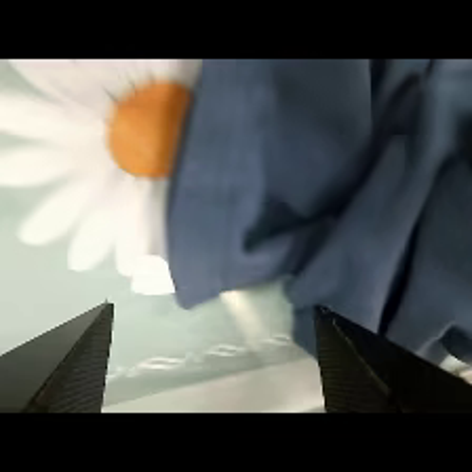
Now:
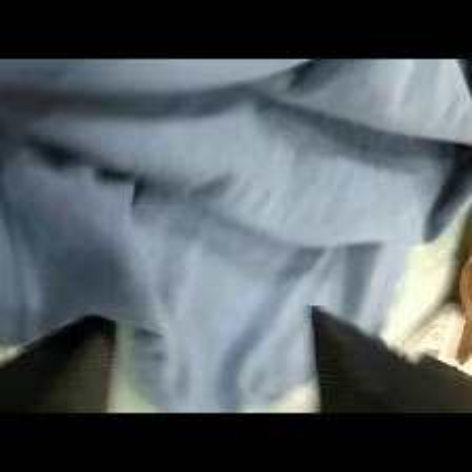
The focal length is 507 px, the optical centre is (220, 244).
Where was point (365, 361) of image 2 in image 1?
on the gripper
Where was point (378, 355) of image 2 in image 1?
on the gripper
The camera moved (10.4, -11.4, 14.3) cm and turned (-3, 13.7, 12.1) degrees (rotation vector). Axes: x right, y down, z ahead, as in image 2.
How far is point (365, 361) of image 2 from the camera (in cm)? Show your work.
Same point in image 1: it moves with the camera, so can't triangulate
Depth by eye: about 8.8 cm
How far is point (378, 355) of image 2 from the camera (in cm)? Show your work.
Same point in image 1: it moves with the camera, so can't triangulate
Depth by eye: about 9.0 cm
